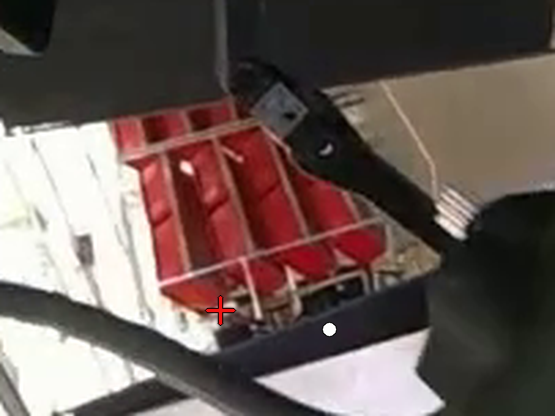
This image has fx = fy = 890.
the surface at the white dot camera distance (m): 2.71
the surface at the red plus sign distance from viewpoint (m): 5.28
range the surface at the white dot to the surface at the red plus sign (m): 2.62
